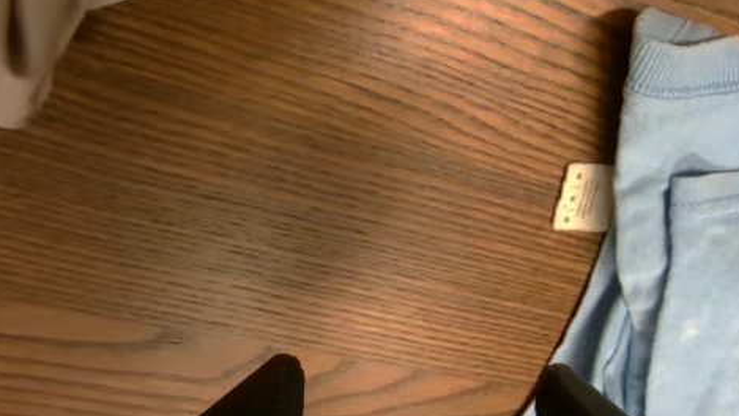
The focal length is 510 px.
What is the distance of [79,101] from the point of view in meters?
0.17

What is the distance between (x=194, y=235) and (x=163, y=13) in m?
0.07

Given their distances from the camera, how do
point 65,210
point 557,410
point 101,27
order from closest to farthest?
point 557,410 < point 101,27 < point 65,210

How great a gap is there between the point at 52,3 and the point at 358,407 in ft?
0.57

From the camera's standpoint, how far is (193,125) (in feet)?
0.56

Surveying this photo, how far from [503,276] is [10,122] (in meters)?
0.16

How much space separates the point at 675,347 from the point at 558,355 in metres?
0.05

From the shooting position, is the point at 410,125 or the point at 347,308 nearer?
the point at 410,125

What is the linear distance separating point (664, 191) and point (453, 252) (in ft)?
0.26

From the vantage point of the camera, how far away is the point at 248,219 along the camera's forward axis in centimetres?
18.3

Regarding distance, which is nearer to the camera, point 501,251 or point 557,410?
point 557,410

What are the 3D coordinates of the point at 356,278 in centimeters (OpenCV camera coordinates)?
(-0.4, 2.6, 19.4)

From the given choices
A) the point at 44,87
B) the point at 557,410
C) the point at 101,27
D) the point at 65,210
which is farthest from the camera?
the point at 65,210

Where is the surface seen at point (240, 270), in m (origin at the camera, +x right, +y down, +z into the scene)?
(-0.046, 0.022, 0.190)

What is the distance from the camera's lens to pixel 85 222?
18.1cm

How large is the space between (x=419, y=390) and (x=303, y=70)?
0.453 feet

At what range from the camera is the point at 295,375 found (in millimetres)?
94

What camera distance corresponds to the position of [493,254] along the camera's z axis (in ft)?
0.63

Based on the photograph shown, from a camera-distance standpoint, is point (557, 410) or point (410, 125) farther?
point (410, 125)

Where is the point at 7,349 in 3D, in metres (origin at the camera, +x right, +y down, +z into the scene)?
(-0.130, 0.051, 0.199)

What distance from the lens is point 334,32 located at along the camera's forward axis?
15.9 cm

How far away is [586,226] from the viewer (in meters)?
0.19

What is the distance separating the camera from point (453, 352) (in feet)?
0.69
